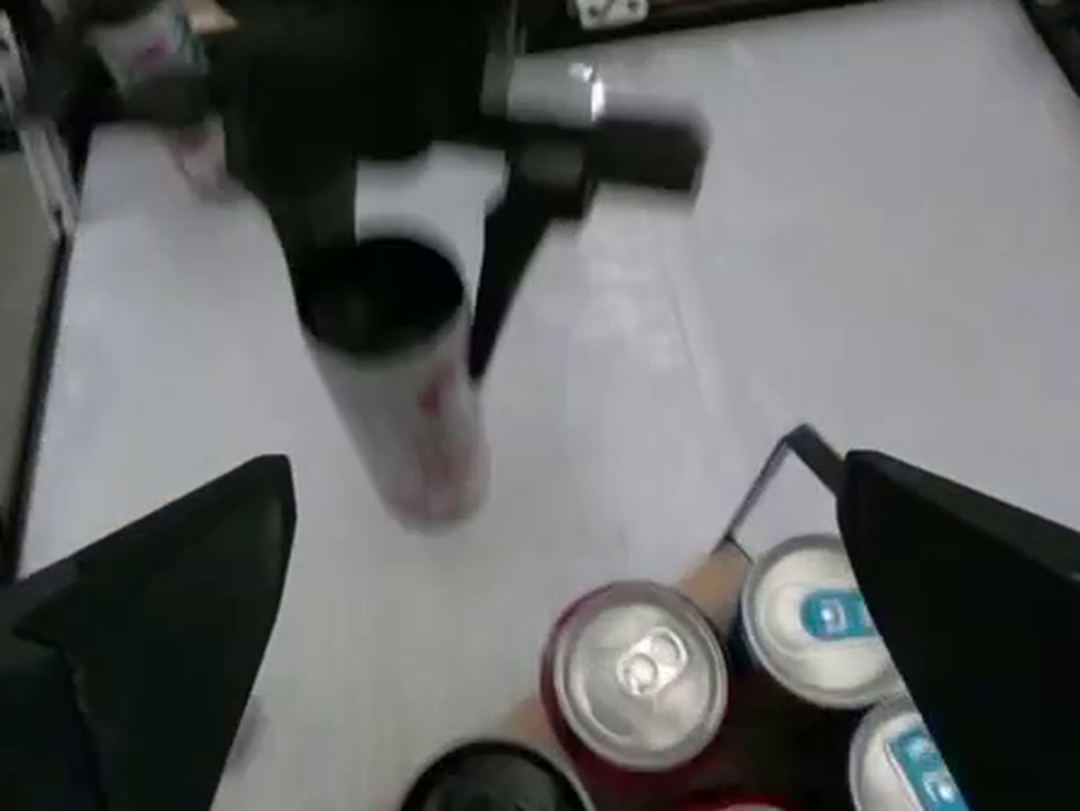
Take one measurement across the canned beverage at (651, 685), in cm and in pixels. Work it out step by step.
Actual size ≈ 5.9 cm
Edge pixels: (542, 685), (726, 685)
Size in the image = 726 - 542 = 184 px
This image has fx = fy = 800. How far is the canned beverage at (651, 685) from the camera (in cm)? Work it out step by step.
Distance = focal length · actual size / size in the image = 800 · 5.9 / 184 = 25.7 cm
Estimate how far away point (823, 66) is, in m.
0.58
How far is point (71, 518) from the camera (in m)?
0.48
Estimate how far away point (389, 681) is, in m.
0.42
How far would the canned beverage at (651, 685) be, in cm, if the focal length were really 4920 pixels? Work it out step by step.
Distance = focal length · actual size / size in the image = 4920 · 5.9 / 184 = 157.8 cm
